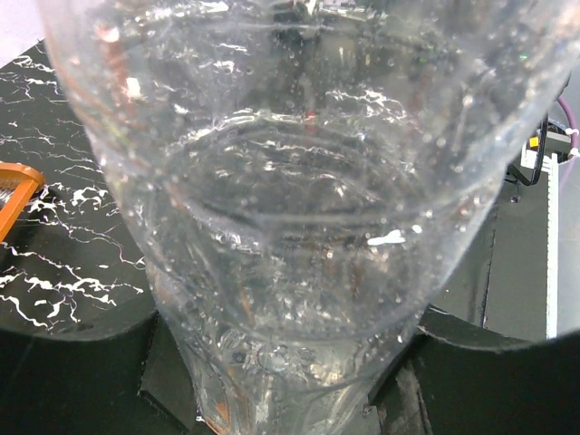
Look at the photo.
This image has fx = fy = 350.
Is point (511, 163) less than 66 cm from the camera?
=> Yes
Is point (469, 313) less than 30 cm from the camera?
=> No
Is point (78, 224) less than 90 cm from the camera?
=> Yes
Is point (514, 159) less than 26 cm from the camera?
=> No
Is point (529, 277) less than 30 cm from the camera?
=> No
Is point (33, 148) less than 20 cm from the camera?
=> No
